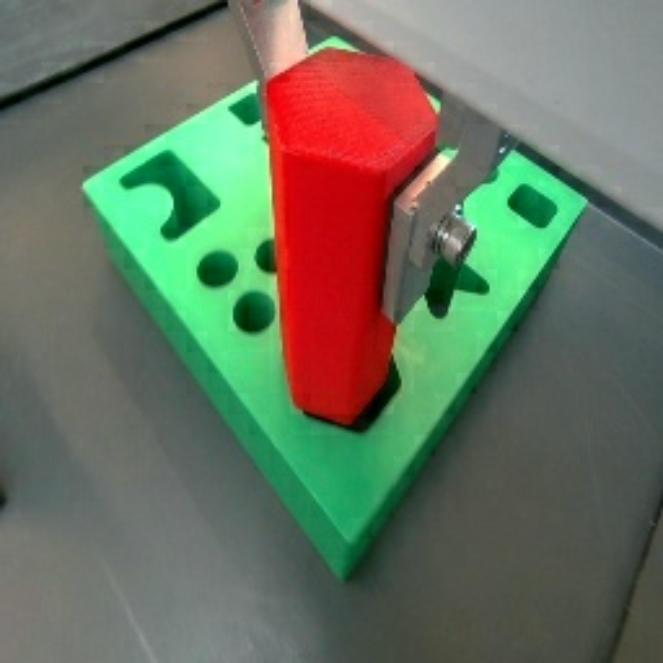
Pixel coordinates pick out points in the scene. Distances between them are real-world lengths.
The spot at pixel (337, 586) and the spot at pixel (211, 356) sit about 103 millimeters from each other.
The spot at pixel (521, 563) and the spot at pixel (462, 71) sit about 192 millimeters from each other.
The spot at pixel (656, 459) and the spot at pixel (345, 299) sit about 219 millimeters from each other.
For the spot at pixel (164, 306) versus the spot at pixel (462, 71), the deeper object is the spot at pixel (164, 306).
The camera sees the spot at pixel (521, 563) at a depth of 201 millimeters.
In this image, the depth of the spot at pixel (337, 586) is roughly 193 millimeters.
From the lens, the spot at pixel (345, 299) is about 131 millimeters away.
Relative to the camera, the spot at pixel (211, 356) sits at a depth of 193 millimeters.
